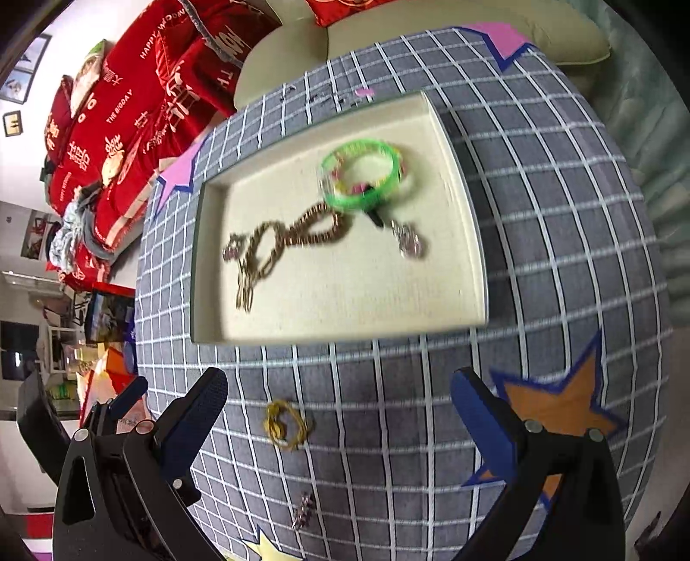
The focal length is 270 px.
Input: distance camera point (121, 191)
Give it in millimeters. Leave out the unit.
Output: 930
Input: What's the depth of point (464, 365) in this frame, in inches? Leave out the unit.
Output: 7.0
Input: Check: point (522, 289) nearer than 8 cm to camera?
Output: No.
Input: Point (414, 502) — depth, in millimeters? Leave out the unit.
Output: 174
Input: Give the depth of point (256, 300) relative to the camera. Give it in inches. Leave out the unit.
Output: 10.4
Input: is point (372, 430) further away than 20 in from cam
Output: No.
